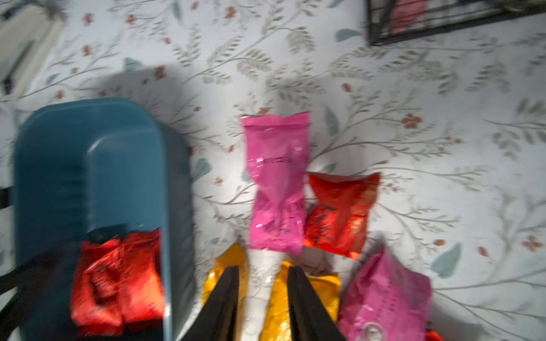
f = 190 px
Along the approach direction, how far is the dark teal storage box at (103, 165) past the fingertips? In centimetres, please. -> approx. 15.9 centimetres
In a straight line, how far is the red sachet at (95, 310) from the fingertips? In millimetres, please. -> approx. 232 millimetres
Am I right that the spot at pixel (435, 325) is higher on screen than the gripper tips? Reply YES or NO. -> NO
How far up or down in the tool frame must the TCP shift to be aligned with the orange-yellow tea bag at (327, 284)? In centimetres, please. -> down by 7.6 centimetres
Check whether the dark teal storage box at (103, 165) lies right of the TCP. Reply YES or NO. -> NO
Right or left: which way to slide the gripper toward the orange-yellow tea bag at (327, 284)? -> right
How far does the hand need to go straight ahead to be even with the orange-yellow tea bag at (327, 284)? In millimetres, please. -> approx. 47 millimetres
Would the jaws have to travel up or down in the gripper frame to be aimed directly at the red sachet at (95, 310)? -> down
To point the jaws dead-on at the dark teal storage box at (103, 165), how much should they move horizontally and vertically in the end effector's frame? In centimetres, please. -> left by 21.2 centimetres, down by 2.0 centimetres
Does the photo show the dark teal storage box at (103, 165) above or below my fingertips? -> above
